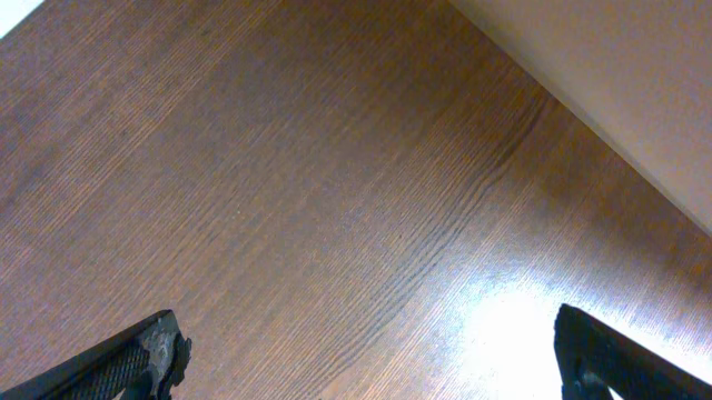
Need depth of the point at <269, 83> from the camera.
Approximately 13 inches

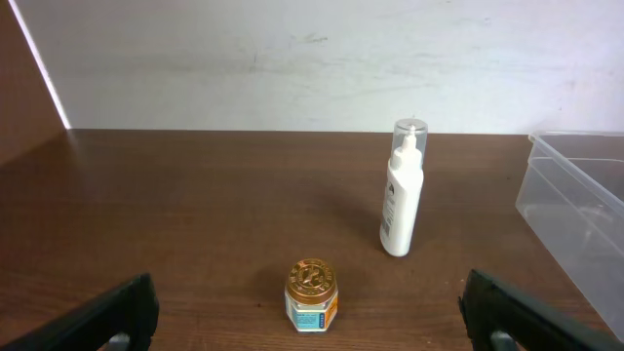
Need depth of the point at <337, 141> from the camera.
Approximately 24 inches

